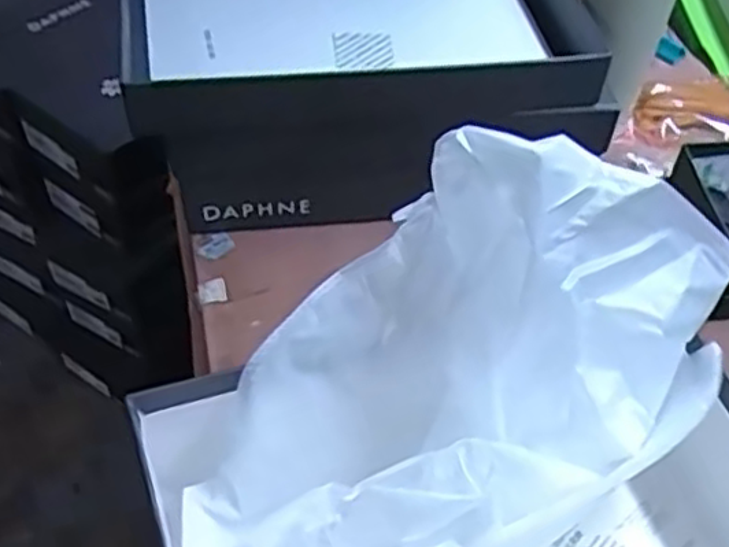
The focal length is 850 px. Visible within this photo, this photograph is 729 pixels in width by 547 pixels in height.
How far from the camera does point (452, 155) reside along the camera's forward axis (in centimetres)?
37.9

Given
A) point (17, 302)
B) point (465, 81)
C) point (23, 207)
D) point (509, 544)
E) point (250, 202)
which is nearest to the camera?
point (509, 544)

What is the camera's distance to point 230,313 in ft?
1.877

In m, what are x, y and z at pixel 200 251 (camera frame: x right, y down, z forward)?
(-0.113, -0.015, 0.598)

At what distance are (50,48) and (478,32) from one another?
0.679 m

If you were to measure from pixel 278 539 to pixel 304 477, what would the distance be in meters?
0.038

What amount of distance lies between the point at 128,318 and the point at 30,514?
0.308 metres

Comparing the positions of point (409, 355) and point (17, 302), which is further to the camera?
point (17, 302)

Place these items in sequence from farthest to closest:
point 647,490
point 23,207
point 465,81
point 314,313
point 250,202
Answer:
1. point 23,207
2. point 250,202
3. point 465,81
4. point 647,490
5. point 314,313

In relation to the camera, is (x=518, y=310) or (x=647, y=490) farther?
(x=647, y=490)

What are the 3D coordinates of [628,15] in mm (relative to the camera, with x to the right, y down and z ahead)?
(191, -185, 611)

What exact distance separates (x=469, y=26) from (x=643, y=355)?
372 millimetres

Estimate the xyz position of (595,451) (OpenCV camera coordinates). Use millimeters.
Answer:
(121, 93, 432)

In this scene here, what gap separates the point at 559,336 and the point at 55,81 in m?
0.973

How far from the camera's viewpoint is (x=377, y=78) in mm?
513

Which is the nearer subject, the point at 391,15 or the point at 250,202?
the point at 250,202

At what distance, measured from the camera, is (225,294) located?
0.585 m

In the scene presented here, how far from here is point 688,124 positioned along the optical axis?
2.307 ft

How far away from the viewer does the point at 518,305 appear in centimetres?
39.5

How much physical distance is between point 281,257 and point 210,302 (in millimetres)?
59

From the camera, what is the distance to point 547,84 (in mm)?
546

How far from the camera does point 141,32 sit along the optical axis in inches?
27.28

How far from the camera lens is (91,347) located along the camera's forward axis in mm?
1219
